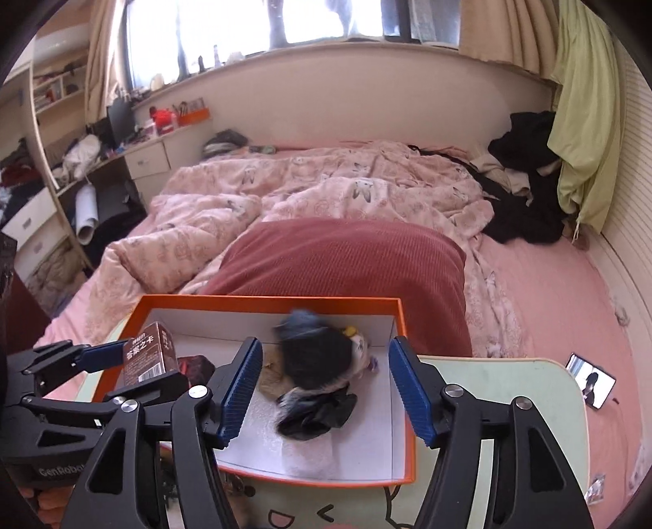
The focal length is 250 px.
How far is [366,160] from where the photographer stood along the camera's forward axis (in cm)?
86.3

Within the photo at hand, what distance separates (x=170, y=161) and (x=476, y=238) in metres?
1.333

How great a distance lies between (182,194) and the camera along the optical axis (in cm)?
71.8

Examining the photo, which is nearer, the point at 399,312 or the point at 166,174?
the point at 399,312

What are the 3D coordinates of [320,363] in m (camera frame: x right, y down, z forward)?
(-0.004, 0.061, 0.147)

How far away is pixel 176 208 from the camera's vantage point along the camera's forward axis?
639mm

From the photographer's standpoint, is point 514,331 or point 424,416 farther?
point 514,331

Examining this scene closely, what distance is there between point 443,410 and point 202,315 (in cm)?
20.9

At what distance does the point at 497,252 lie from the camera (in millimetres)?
566

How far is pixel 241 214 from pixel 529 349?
0.698m

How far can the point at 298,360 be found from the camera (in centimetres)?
15.1

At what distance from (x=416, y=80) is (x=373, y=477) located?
50.81 inches

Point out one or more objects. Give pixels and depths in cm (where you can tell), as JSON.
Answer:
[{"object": "red pillow", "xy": [346, 261], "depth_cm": 24.5}, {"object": "black lace-trimmed cloth", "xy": [318, 383]}, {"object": "phone", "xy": [592, 381]}]

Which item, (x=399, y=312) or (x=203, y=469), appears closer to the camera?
(x=203, y=469)

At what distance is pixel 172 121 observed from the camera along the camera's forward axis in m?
0.986

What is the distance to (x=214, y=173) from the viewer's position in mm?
747

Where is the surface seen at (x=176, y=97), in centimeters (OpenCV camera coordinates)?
(-92.3, -105.8, 110.7)

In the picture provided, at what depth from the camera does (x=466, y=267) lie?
502mm
